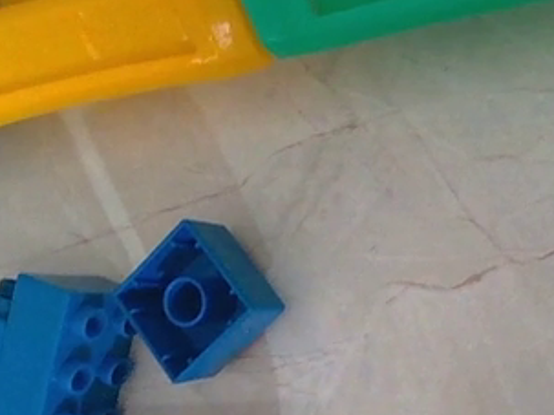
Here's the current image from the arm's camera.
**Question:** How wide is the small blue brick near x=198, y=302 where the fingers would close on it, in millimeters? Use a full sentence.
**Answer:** Side to side, the width of the small blue brick near x=198, y=302 is about 36 millimeters.

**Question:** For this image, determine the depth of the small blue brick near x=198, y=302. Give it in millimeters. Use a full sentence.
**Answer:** The photo places the small blue brick near x=198, y=302 at a depth of 195 millimeters.

